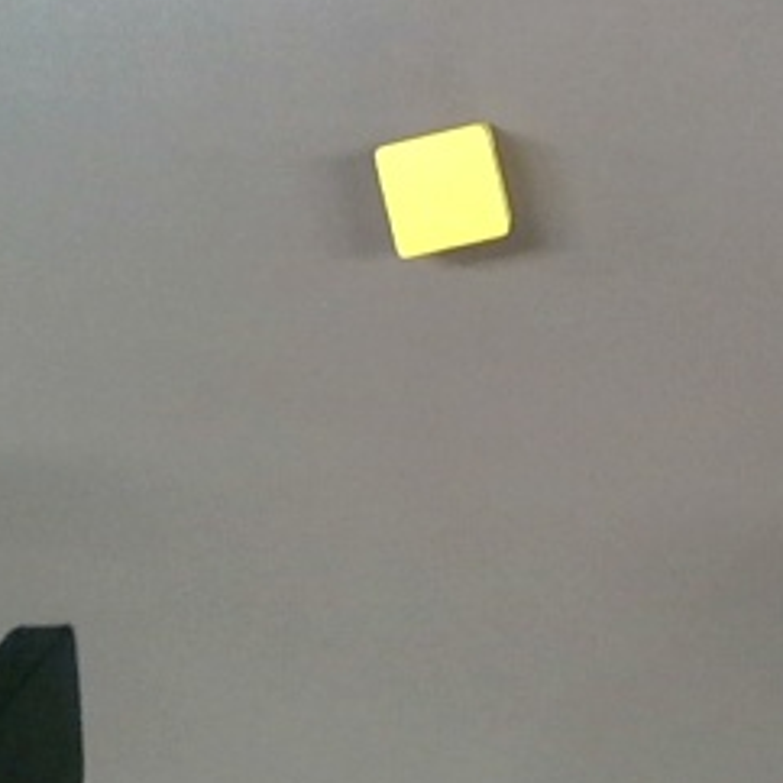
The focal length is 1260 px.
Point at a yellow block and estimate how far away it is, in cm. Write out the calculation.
Pixel: (444, 182)
Edges: (385, 204), (501, 177)
Apparent size = √((501 - 385)² + (204 - 177)²) = 119 px
Actual size ≈ 5.1 cm
Distance = focal length × actual size / apparent size = 1260 × 5.1 / 119 = 54.0 cm
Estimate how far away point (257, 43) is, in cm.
58.7
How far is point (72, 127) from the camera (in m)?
0.593
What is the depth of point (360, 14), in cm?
58.4
